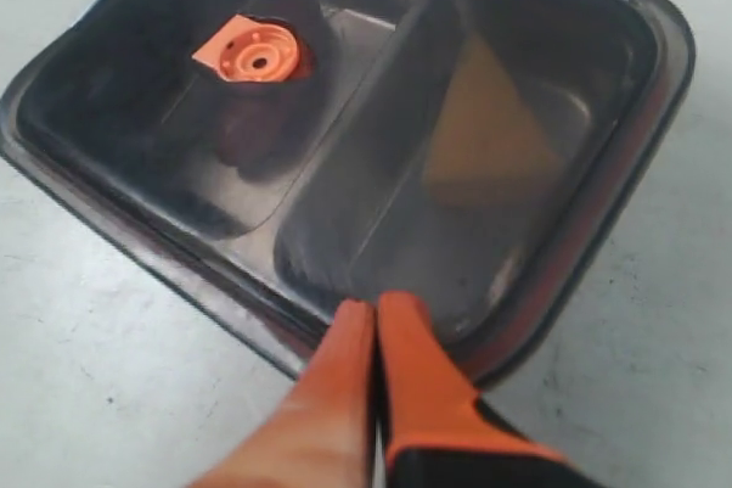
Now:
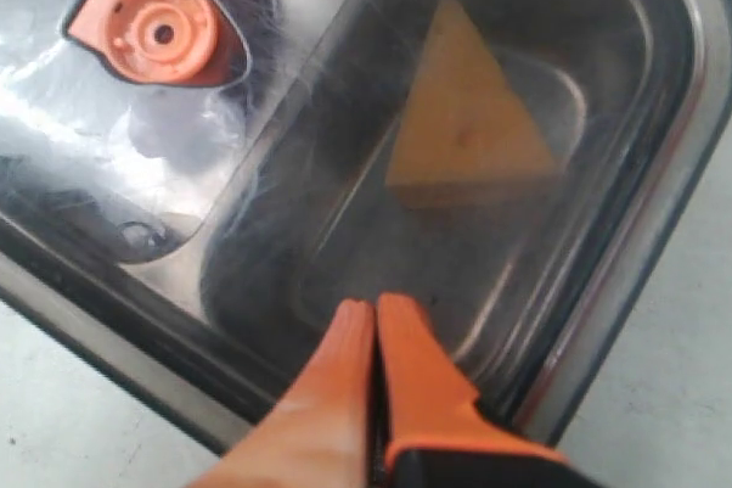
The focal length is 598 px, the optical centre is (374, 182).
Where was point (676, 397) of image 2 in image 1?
[670, 360]
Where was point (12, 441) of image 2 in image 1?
[110, 400]
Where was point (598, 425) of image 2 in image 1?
[603, 383]
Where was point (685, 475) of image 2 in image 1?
[678, 425]
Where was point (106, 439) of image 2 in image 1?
[189, 397]
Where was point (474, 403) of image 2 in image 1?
on the gripper
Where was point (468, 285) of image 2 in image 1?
[492, 268]
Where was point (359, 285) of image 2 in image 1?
[399, 269]
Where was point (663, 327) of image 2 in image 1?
[659, 302]
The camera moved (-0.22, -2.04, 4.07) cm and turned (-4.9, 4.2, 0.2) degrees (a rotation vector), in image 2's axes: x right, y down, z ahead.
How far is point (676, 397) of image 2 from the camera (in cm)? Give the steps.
Same point in image 1: (670, 360)
Lens distortion: small
Corrected for the turn = (670, 360) rotated by (4.9, -4.2, -0.2) degrees = (612, 300)
Parallax in y = 300 − 397 = -97 px
Pixels from centre = 300 − 182 = 118 px
Depth = (focal length × move down − pixels from centre × move ahead) / parallax = (598 × (-2.04) − 118 × 4.07) / (-97) = (-1219.92 − 480.26) / (-97) = -1700.18 / (-97) = 17.5 cm
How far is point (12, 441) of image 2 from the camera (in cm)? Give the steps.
Same point in image 1: (110, 400)
Lens distortion: small
Corrected for the turn = (110, 400) rotated by (4.9, -4.2, -0.2) degrees = (65, 351)
Parallax in y = 351 − 441 = -90 px
Pixels from centre = 351 − 182 = 169 px
Depth = (focal length × move down − pixels from centre × move ahead) / parallax = (598 × (-2.04) − 169 × 4.07) / (-90) = (-1219.92 − 687.83) / (-90) = -1907.75 / (-90) = 21.2 cm
